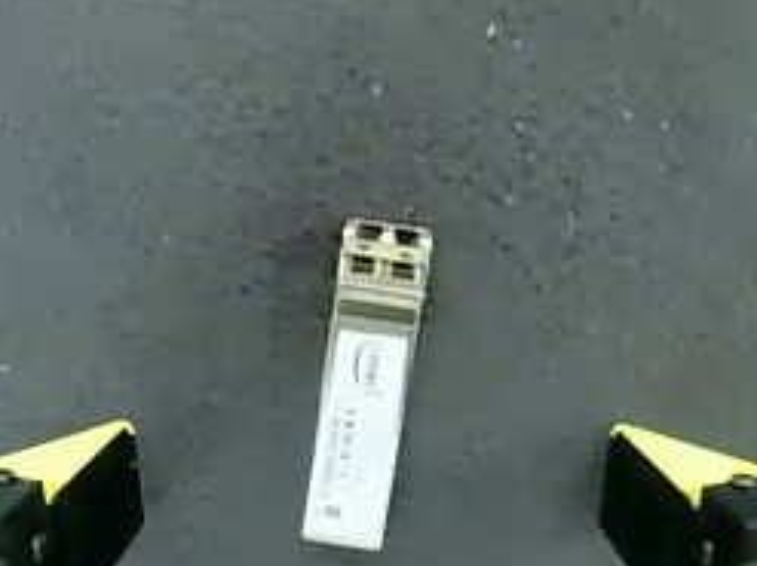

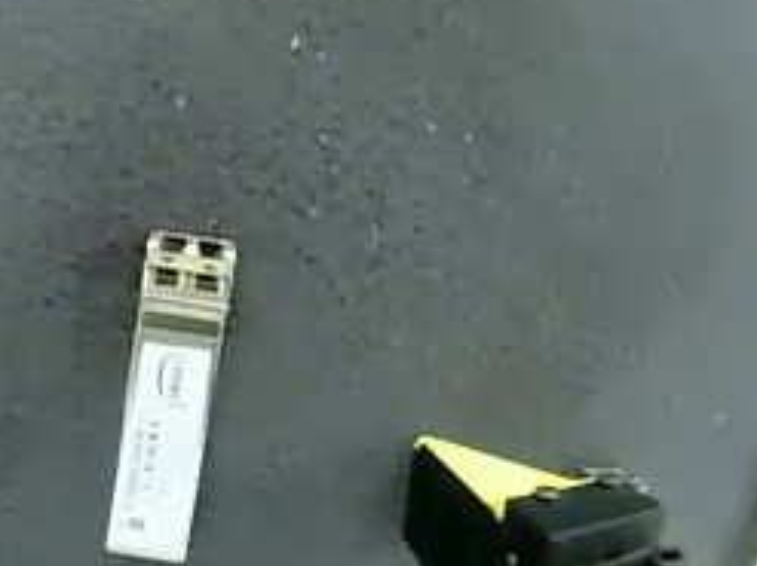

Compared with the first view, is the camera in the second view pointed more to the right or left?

right

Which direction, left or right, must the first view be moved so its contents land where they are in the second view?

left

